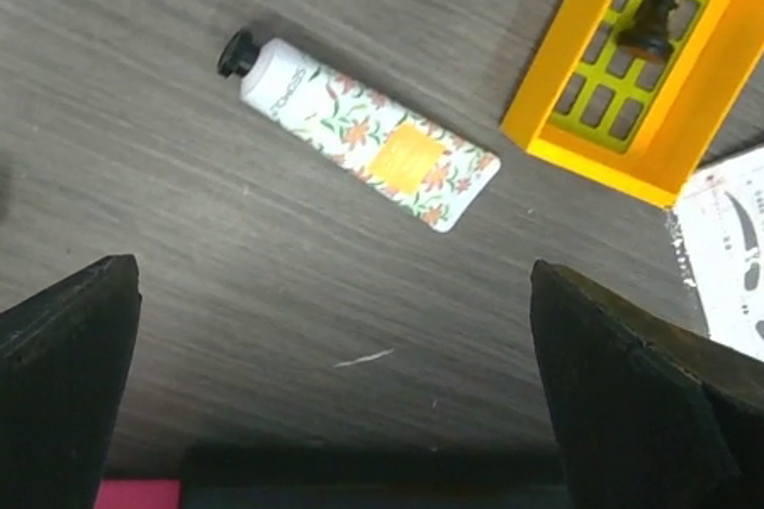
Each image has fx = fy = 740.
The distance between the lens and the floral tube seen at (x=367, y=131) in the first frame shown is 26.9 cm.
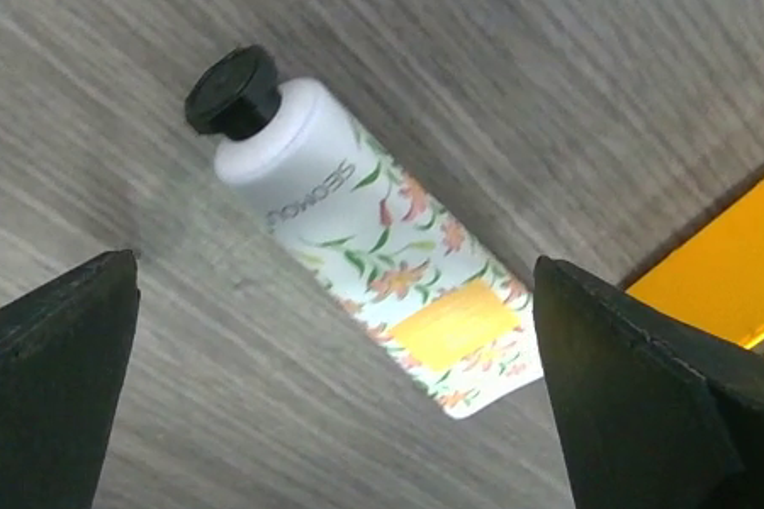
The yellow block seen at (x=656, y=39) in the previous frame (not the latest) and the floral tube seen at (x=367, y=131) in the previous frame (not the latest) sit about 11.0 cm from each other.
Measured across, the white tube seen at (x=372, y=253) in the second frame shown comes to 2.8 cm.
